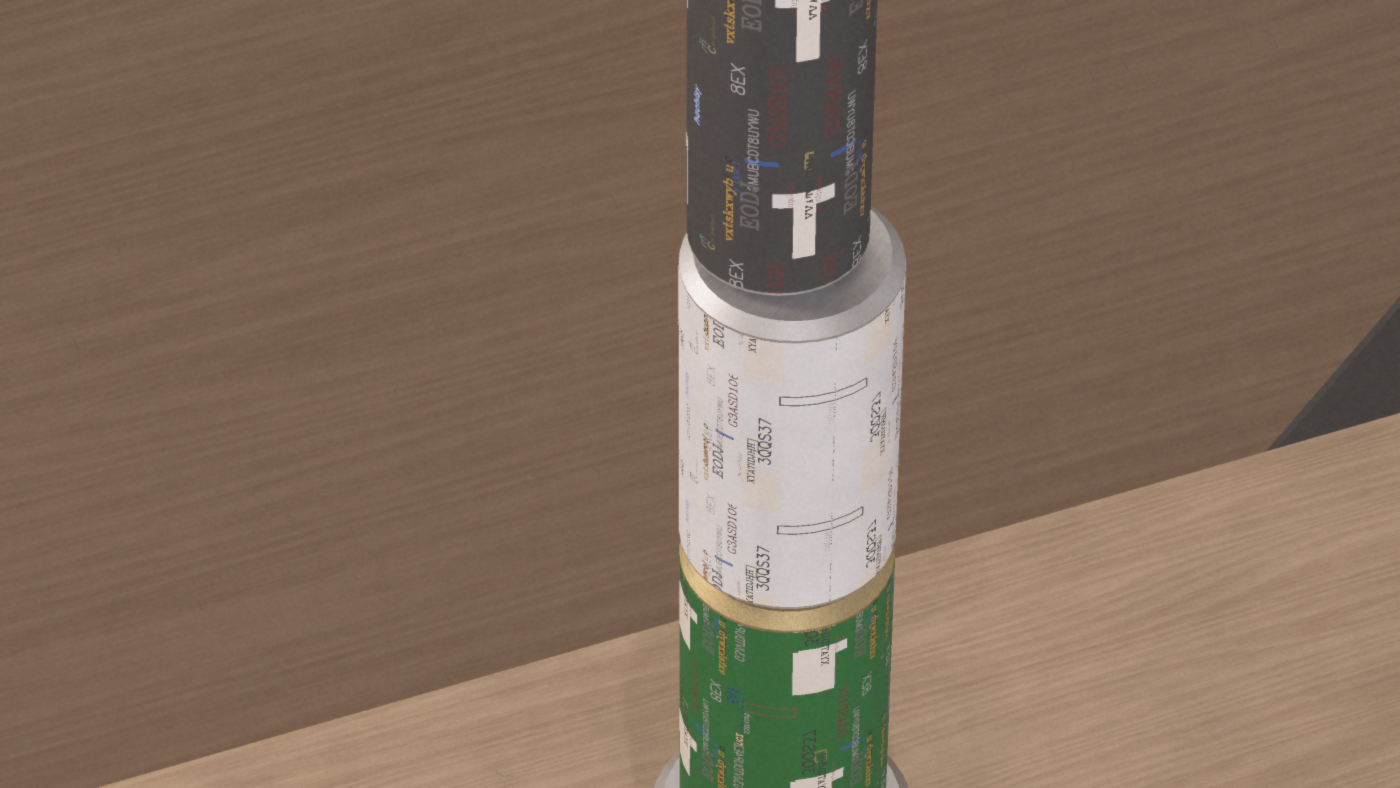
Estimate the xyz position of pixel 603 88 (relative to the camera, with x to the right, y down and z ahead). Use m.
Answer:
(-0.058, -0.185, 3.363)

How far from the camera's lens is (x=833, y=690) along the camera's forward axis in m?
1.704

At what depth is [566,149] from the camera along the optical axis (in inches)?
130.91

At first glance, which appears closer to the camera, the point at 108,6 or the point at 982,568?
the point at 982,568

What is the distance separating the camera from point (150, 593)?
120.96 inches

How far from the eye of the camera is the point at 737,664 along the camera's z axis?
169.6cm

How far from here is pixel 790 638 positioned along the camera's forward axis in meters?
1.682

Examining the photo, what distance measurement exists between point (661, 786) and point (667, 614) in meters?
1.269

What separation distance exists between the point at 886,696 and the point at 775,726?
0.144ft

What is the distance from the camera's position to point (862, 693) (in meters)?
1.715

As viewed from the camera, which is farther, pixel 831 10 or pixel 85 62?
pixel 85 62

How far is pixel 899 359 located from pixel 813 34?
142 millimetres

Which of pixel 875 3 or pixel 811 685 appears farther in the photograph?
pixel 811 685

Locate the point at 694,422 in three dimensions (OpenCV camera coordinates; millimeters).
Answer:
(-2, 8, 1641)

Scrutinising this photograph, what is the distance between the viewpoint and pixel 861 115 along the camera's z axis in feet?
5.125

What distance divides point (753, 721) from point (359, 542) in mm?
1403

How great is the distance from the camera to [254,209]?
328.8 cm

